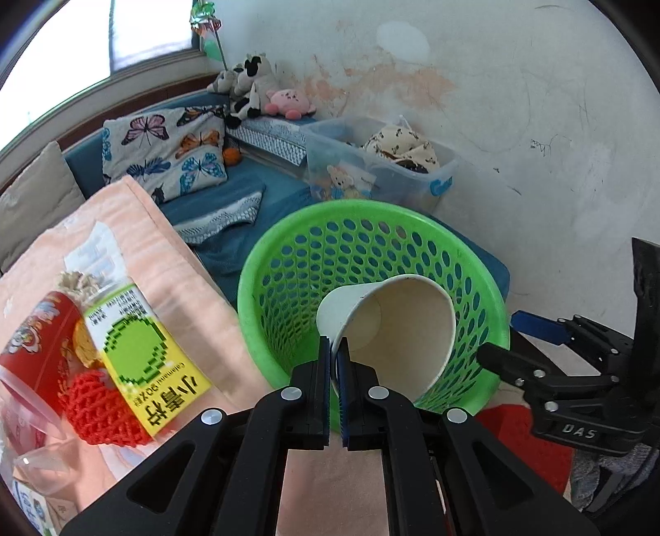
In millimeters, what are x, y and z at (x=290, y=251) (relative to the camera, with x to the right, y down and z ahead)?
(-43, -32, 278)

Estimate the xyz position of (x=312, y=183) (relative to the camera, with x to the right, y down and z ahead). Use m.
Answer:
(-0.055, -0.320, 0.799)

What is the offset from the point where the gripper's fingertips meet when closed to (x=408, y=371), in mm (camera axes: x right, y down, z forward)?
(48, 20, 11)

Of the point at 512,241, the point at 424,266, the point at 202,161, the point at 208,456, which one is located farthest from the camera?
the point at 202,161

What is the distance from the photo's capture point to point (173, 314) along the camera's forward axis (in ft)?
0.62

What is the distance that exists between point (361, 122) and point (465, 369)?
894 mm

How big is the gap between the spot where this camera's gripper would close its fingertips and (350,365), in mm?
34

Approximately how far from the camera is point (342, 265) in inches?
14.21

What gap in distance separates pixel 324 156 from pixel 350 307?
2.221 ft

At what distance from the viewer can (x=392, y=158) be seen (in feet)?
1.98

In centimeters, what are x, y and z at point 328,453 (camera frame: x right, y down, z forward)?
(0.0, 11.2, 13.7)

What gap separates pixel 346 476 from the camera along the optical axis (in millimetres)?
128

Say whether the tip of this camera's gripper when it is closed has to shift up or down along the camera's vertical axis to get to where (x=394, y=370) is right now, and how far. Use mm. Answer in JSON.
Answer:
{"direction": "down", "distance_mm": 22}

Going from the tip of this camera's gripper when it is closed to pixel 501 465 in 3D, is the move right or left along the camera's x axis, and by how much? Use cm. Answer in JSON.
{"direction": "right", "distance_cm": 4.6}

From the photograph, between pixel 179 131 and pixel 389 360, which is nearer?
pixel 389 360

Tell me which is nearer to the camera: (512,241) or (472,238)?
(512,241)

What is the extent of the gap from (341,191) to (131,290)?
66.5cm

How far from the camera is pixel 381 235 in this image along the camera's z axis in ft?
1.07

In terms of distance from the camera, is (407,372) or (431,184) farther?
(431,184)

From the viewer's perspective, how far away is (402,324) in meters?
0.16

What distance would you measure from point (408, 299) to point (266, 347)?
104 millimetres

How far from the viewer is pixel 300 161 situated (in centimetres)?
81.3

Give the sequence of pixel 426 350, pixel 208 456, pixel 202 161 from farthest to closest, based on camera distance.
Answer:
pixel 202 161, pixel 426 350, pixel 208 456

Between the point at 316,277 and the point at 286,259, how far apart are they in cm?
8.4

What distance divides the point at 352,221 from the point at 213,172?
2.716 ft

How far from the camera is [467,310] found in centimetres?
27.5

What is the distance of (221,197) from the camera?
2.718 ft
